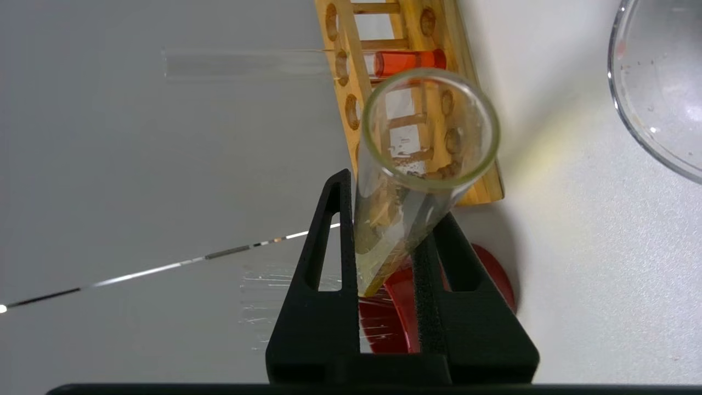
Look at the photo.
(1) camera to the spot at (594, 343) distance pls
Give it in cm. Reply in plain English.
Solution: Roughly 19.6 centimeters from the viewpoint.
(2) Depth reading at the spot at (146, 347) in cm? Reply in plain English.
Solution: That's 35.5 centimeters.
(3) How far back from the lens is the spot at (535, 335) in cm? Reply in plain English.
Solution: It's 23.5 centimeters away.
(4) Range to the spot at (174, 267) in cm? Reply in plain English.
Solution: 36.9 centimeters, roughly.
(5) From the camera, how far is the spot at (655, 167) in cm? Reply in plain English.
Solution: About 15.2 centimeters.
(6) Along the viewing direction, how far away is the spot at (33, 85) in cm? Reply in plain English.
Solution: That's 34.1 centimeters.
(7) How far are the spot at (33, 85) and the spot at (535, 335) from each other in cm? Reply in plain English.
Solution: Roughly 48.8 centimeters in a straight line.
